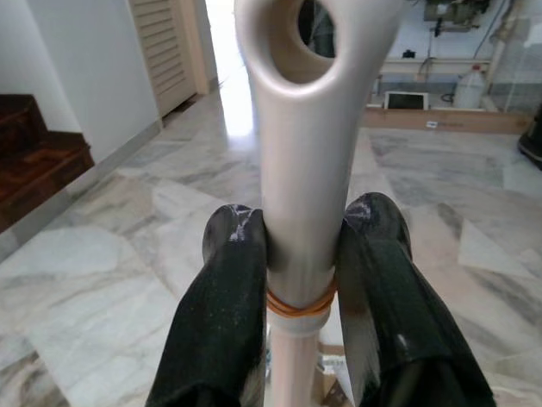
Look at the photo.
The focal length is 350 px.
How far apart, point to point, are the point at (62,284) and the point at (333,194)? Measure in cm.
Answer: 131.4 cm
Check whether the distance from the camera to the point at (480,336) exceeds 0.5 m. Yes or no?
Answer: Yes
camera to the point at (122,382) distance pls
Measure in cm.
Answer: 87.1 cm
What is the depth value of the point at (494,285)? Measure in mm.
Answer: 1029 mm
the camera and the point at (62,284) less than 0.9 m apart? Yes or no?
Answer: No
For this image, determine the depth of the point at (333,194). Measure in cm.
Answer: 8.0 cm
